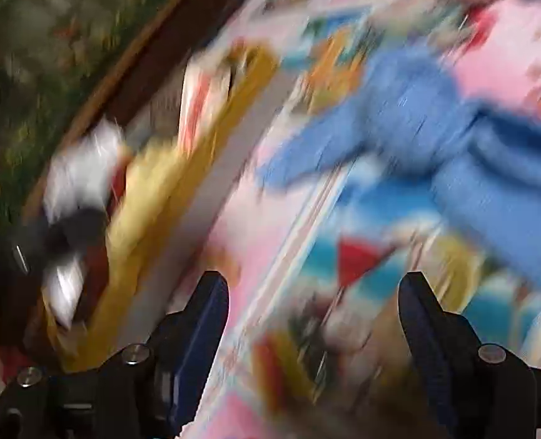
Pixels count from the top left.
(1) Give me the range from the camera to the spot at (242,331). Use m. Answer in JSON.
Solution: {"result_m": 0.214}
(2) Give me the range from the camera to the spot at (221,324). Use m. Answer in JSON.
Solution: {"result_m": 0.113}
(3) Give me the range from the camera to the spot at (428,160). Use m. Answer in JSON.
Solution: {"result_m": 0.157}
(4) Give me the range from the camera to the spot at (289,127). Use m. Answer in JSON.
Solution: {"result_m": 0.277}
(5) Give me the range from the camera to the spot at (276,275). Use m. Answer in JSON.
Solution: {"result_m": 0.219}
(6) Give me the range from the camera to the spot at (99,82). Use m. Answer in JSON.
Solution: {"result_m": 1.032}
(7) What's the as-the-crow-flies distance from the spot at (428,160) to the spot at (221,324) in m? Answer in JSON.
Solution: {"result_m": 0.110}
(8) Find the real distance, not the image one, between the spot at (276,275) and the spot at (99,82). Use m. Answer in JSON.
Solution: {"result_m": 1.061}
